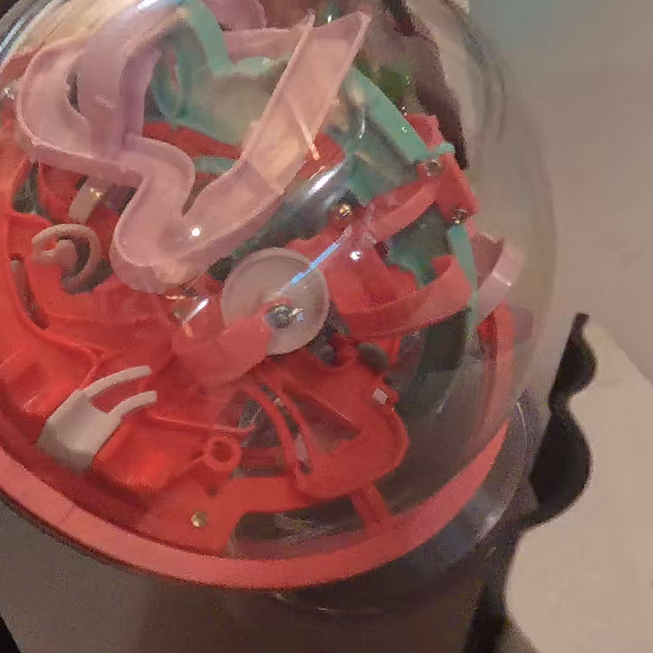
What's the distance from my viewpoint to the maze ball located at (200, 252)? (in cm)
11.7 cm
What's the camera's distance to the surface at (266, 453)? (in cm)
12.1 cm
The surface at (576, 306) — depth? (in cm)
24.8 cm
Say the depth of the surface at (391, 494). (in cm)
12.9 cm
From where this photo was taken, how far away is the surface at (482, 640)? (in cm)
8.0 cm
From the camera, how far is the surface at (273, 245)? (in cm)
12.1 cm
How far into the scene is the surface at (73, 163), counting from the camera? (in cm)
11.9 cm
